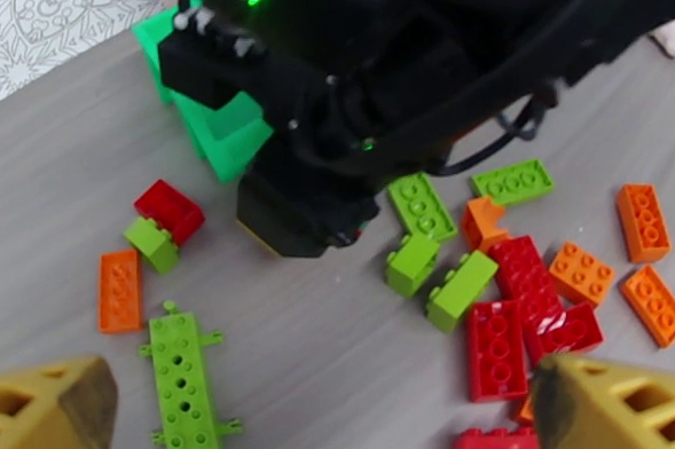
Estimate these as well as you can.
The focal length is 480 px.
[request] To wedge a folded napkin into the gap between the small green brick at x=152, y=241 and the orange brick at x=645, y=291, which side of the small green brick at x=152, y=241 should it go against, from the camera's view: left or right? Format: JSON
[reply] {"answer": "right"}
[request] To protect a centred gripper from the small green brick at x=152, y=241, on which side should a bumper pad go, left or right? Format: JSON
[reply] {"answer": "left"}
[request] If one arm comes in from the left edge of the photo and another from the right, which arm is farther from the orange brick at x=645, y=291, right or left? Format: JSON
[reply] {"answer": "left"}
